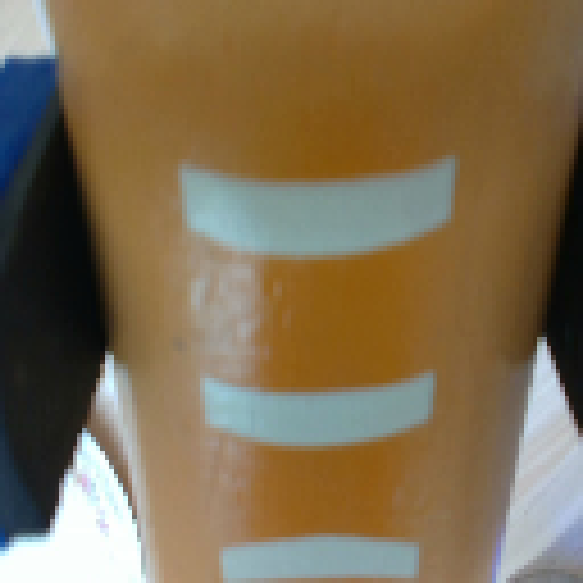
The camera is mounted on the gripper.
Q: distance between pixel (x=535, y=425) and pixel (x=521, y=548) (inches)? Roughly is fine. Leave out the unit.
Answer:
3
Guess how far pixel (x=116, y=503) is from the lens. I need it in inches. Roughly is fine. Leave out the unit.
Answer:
17
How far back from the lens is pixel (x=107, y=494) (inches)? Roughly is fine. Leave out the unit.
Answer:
17
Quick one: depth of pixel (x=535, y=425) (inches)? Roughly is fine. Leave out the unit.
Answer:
17
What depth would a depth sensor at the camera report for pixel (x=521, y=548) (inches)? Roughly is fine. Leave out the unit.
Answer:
18
